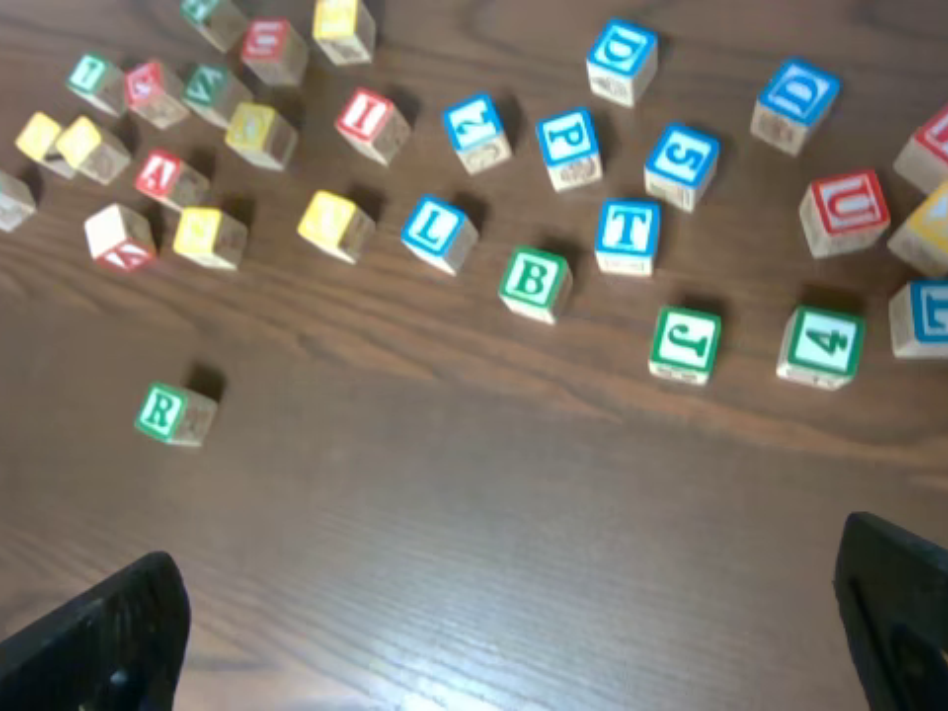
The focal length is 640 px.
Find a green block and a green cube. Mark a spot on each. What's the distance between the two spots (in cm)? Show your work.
Green block: at (160, 415), depth ≈ 38.7 cm
Green cube: at (686, 334), depth ≈ 31.7 cm
Gap across the image ≈ 30.1 cm
Depth gap = 38.7 - 31.7 = 7.0 cm
Distance = √(gap across the image² + depth gap²) = √(30.1² + 7.0²) = 30.9 cm
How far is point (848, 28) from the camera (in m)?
0.360
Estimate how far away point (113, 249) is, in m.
0.427
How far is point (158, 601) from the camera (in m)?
0.089
